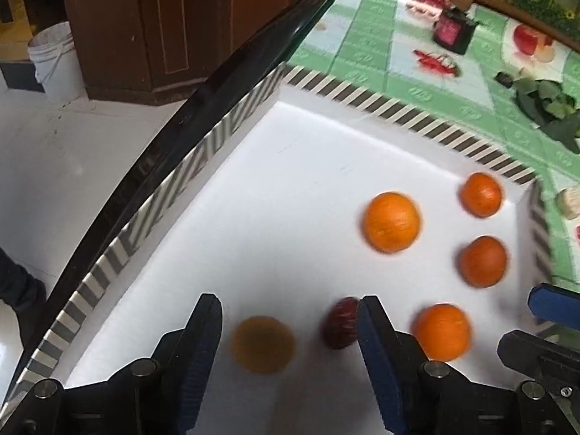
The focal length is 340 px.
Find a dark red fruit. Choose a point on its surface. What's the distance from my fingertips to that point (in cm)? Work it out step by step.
Where the fingertips would meet: pixel (287, 312), depth ≈ 13.1 cm
Dark red fruit: pixel (339, 327), depth ≈ 15.3 cm
Ahead = object depth − fingertip depth = 15.3 − 13.1 = 2.2 cm
Right of the fingertips ≈ 2.4 cm
Down from the fingertips ≈ 1.3 cm
Straight-line distance = √(ahead² + right² + down²) = √(2.2² + 2.4² + 1.3²) = 3.5 cm
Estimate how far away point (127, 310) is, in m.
0.155
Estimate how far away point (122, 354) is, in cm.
14.3
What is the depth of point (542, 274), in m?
0.171
